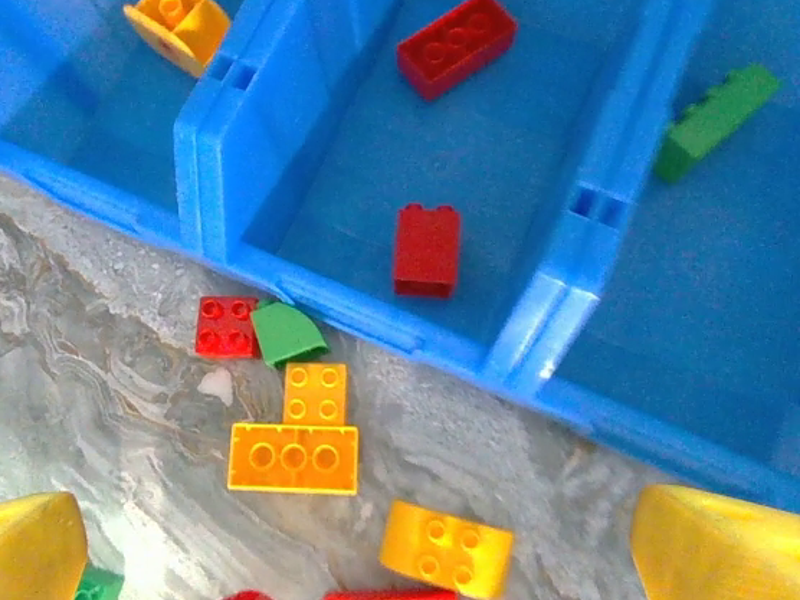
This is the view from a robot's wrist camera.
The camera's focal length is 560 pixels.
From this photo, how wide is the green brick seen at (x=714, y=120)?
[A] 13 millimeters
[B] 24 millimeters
[B]
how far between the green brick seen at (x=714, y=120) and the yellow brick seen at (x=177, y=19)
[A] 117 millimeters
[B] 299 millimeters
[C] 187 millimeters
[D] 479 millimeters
[B]
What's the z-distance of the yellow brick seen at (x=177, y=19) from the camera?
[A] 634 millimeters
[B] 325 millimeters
[B]
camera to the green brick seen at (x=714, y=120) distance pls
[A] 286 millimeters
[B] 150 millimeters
[A]
